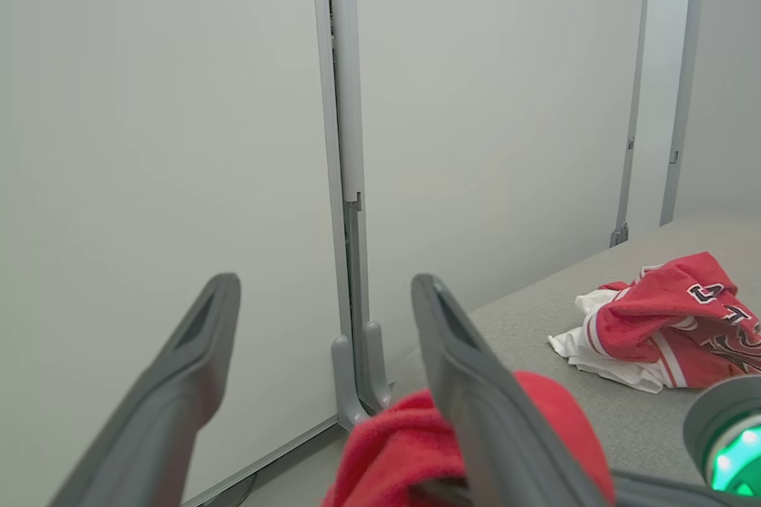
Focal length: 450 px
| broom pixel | Not in this picture |
| the lettered garment at (x=682, y=324) depth (from camera) | 41 cm |
